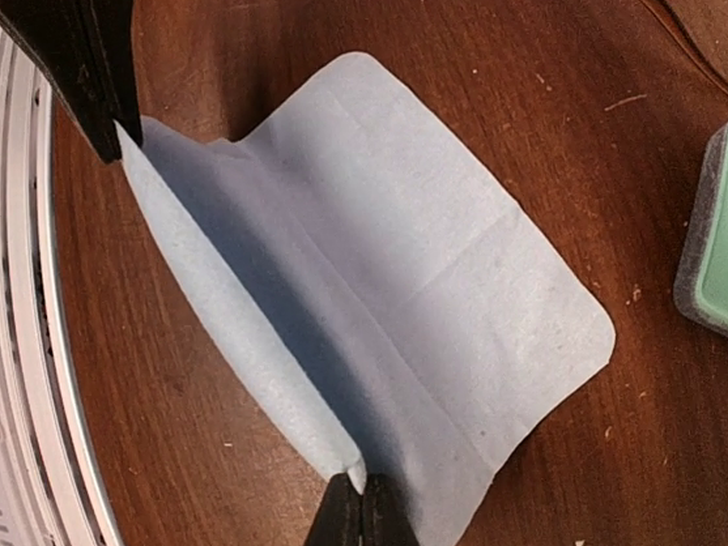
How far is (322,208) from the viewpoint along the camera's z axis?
13.8cm

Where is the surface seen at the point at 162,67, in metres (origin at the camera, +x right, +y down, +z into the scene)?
(-0.088, -0.090, 0.166)

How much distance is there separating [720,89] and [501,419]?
0.14 m

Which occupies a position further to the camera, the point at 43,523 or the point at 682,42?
the point at 43,523

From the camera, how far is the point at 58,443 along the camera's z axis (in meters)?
0.17

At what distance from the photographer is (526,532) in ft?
0.40

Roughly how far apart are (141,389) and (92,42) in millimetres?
129

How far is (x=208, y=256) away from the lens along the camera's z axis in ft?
0.33

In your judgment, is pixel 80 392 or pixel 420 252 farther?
pixel 80 392

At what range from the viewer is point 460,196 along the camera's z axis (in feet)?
0.44

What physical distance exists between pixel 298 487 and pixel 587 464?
9.6 centimetres

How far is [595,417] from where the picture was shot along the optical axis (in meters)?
0.12

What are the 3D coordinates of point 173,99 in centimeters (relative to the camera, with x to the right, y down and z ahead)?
(-7.9, -7.1, 16.3)

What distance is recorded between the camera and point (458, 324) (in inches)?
5.03

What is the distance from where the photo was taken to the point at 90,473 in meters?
0.16

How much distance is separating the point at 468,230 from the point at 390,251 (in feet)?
0.08

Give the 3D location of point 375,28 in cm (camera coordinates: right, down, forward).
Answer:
(0.5, -8.9, 14.5)

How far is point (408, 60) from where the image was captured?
0.466 ft

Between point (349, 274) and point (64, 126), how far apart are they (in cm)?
17.1

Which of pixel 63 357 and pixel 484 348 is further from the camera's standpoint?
pixel 63 357

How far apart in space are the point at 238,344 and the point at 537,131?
0.11 meters
